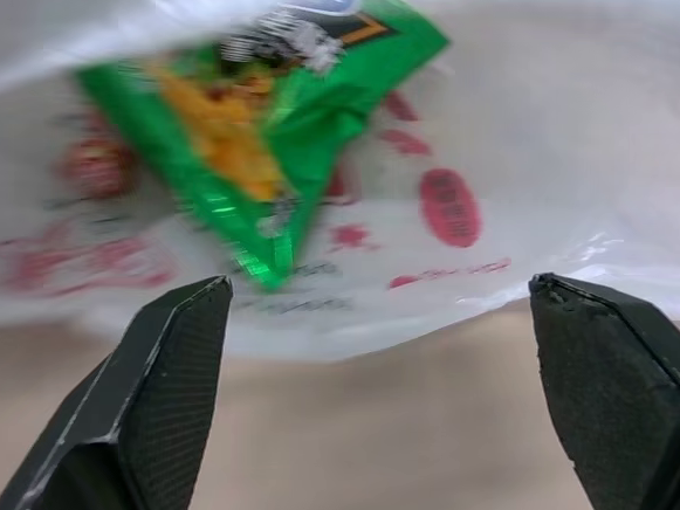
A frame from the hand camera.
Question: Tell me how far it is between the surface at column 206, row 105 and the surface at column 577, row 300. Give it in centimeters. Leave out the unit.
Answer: 14.0

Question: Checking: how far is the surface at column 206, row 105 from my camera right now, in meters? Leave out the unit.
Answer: 0.168

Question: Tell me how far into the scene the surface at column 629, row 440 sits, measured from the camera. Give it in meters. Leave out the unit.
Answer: 0.066

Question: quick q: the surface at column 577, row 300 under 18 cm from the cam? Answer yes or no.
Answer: yes

